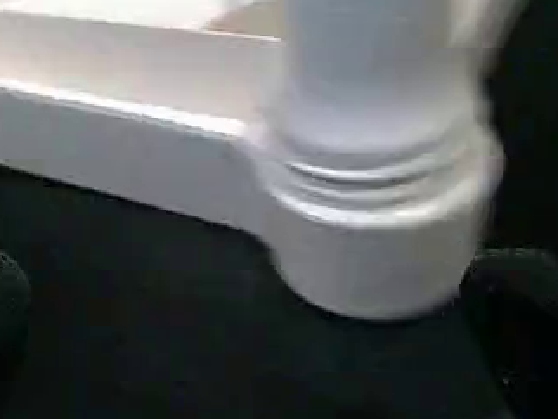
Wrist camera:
1. I'd like to know the distance between the socket near <382, 217> and the spot at <373, 108>. Answer in mm. Return JSON.
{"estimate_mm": 26}
2. What's nearer the camera in this picture, the socket near <382, 217> or the spot at <188, 189>? Return JSON.
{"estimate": "socket near <382, 217>"}
3. Ranking the spot at <373, 108> and the spot at <73, 243> by distance from the camera, which comes out farther? Return JSON.
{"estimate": "spot at <73, 243>"}
4. how far is the spot at <428, 77> from the spot at <73, 243> in real life
Answer in mm. Return JSON.
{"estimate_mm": 127}
5. Is the spot at <428, 77> less than 200 mm from the camera? Return JSON.
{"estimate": true}
6. Please give distance of the spot at <487, 418> from the spot at <188, 189>. Answer in mm. Return JSON.
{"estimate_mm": 109}
7. What distance separates the spot at <387, 128> from the camera (mm)? Return JSON.
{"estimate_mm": 158}
